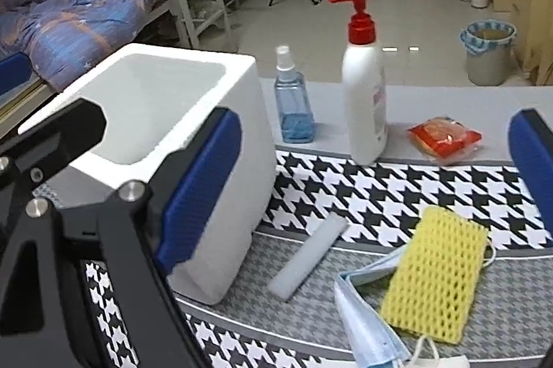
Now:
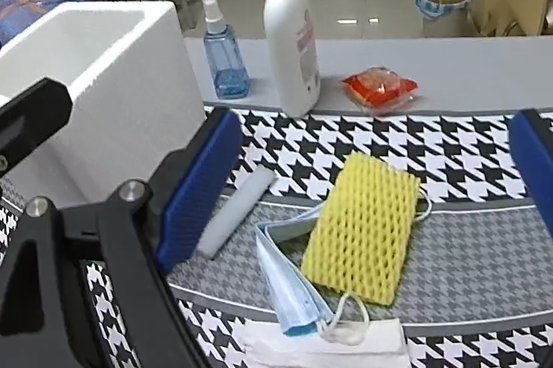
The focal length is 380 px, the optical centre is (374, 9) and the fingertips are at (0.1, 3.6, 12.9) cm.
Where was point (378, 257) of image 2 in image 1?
[450, 301]
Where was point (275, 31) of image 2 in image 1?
[353, 86]
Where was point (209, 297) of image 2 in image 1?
[282, 337]
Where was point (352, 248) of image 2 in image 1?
[427, 293]
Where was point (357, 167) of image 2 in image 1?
[434, 219]
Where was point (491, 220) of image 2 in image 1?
[548, 265]
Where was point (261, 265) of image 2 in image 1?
[338, 309]
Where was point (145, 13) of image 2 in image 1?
[226, 67]
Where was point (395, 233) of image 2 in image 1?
[465, 279]
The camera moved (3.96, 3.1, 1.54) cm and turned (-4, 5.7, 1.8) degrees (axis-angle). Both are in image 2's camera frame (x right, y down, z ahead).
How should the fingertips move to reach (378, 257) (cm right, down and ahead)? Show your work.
Match in image 1: (450, 301)
Lens distortion: too large to triangulate
Depth ≈ 23.2 cm
Right of the camera ≈ 0.3 cm
Down from the camera ≈ 18.0 cm
From the fingertips = (right, down, depth) - fingertips = (0.3, 18.0, 23.2) - (0.1, 3.6, 12.9) = (0.2, 14.4, 10.3) cm
Is that point where the fingertips would close? no
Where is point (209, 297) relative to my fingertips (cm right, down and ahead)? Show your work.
Match in image 1: (282, 337)
Lens distortion: too large to triangulate
Depth ≈ 20.6 cm
Right of the camera ≈ -12.6 cm
Down from the camera ≈ 22.1 cm
From the fingertips = (right, down, depth) - fingertips = (-12.6, 22.1, 20.6) - (0.1, 3.6, 12.9) = (-12.7, 18.5, 7.7) cm
Is that point where the fingertips would close? no
